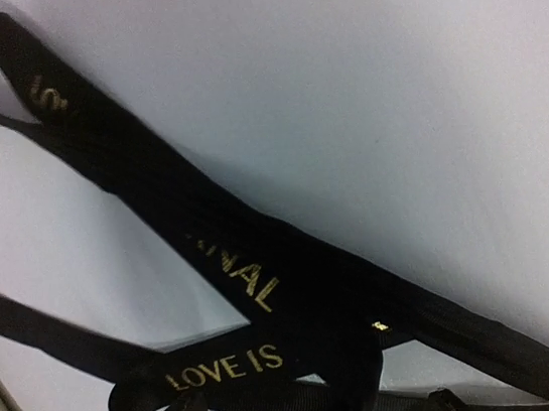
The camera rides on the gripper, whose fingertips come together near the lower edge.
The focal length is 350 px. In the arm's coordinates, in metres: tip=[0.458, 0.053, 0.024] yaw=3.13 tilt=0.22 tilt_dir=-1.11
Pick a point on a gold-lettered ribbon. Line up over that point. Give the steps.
Gold-lettered ribbon: pixel (273, 316)
Spot straight below the gripper: (326, 375)
Offset right in the image ≈ -0.016 m
Offset up in the image ≈ 0.022 m
Image right, in the arm's axes = (cos(yaw), sin(yaw)) = (cos(3.13), sin(3.13)) = (-1.000, 0.012)
Image up, in the arm's axes = (-sin(yaw), cos(yaw)) = (-0.012, -1.000)
Move = offset right × image right + offset up × image up = -0.016 × (-1.000, 0.012) + 0.022 × (-0.012, -1.000) = (0.016, -0.022) m
New position = tip + move = (0.458, 0.053) + (0.016, -0.022) = (0.474, 0.031) m
Length of the move = √(0.016² + (-0.022)²) = 0.027 m
Lined up to begin with (within 0.02 m)? 0.027 ≥ 0.02, so no
